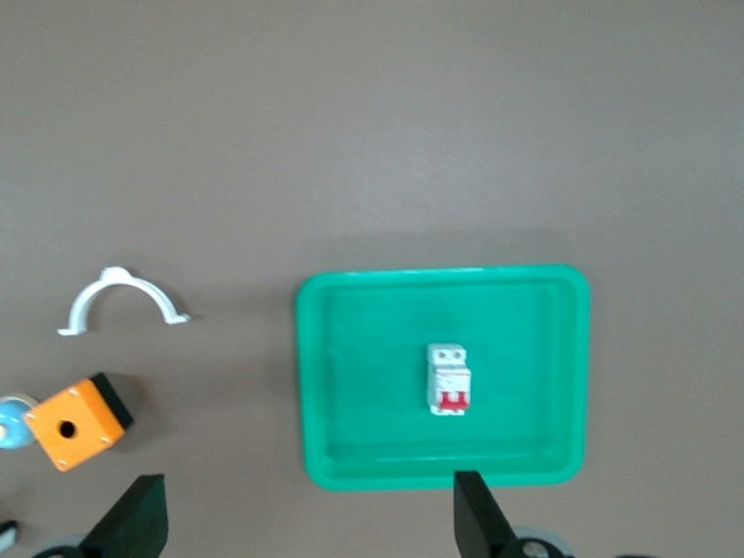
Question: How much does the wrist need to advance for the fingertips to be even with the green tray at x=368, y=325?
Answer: 42.5 cm

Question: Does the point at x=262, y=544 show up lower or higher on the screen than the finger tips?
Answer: lower

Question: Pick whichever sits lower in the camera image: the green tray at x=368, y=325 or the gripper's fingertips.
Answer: the gripper's fingertips

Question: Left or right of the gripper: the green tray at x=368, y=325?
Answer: right

